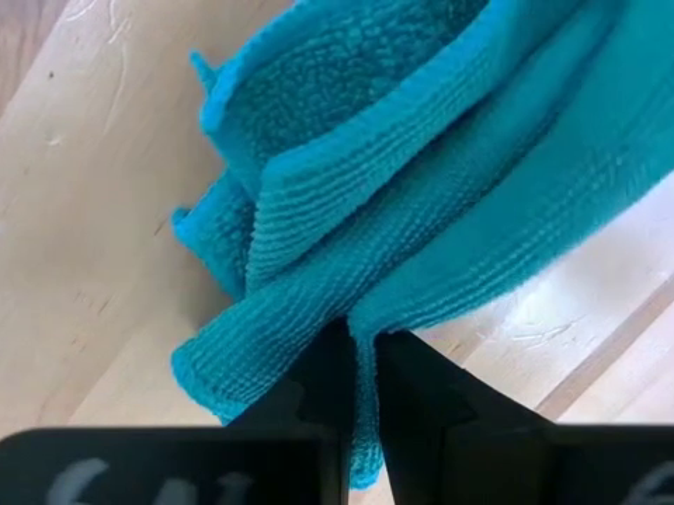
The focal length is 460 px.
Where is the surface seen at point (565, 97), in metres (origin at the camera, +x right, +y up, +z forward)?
(0.044, 0.030, 0.091)

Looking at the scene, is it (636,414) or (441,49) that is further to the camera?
(636,414)

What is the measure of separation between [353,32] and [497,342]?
0.118 meters

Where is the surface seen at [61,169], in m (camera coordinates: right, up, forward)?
(-0.057, 0.017, 0.090)

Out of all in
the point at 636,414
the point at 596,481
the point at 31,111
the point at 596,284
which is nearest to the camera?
the point at 596,481

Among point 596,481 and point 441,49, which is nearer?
point 596,481

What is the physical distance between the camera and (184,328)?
116 mm

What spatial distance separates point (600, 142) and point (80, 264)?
11.1 centimetres

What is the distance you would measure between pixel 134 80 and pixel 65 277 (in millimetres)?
47

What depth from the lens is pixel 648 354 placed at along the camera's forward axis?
197 millimetres

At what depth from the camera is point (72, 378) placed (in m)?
0.112

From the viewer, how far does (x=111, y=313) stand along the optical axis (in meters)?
0.108

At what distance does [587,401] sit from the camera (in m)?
0.199

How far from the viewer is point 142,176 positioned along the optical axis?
9.6 cm

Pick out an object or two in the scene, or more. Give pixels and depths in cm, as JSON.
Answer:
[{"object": "teal towel", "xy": [333, 274], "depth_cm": 9.2}]

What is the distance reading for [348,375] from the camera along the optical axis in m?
0.076

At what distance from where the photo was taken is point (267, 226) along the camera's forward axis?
3.53 inches

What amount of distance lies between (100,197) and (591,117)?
3.98 inches
